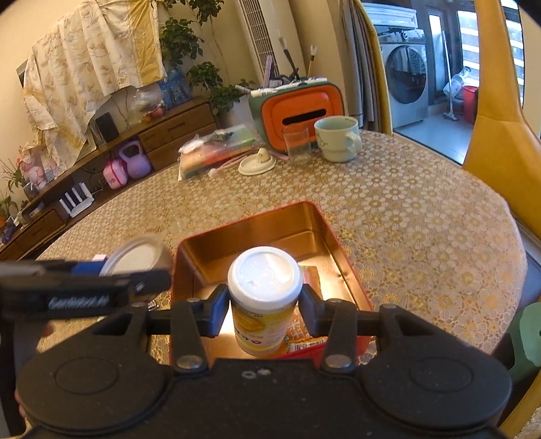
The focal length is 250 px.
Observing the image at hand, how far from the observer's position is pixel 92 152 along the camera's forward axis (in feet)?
4.819

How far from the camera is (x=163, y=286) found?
16.0 centimetres

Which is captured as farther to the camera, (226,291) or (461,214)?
(461,214)

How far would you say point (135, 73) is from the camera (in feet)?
4.309

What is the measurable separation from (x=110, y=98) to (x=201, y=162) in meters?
1.533

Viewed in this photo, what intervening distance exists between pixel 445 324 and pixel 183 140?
165.9cm

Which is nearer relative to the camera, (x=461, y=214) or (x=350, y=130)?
(x=461, y=214)

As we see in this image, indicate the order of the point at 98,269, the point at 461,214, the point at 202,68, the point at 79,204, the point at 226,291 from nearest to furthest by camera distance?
the point at 226,291 < the point at 98,269 < the point at 461,214 < the point at 202,68 < the point at 79,204

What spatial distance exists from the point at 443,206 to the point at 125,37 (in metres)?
1.964

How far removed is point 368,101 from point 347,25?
18.67 inches

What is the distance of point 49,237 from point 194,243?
1.909m

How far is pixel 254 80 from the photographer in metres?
1.586

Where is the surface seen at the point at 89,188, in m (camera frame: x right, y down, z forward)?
(-1.384, -0.335, 1.609)

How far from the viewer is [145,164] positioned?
1526mm

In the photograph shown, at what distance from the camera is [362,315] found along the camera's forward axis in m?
0.087

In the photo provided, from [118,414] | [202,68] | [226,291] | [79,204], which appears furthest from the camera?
[79,204]

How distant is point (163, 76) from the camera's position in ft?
4.426

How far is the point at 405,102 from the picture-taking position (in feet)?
4.987

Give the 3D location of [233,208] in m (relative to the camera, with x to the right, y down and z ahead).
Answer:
(-0.058, -0.041, 0.451)

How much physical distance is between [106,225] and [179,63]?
1.456 meters

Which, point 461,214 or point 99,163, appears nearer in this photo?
point 461,214

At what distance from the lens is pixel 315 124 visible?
18.23 inches

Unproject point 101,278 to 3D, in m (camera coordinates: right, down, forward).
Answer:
(-0.098, 0.029, 0.126)
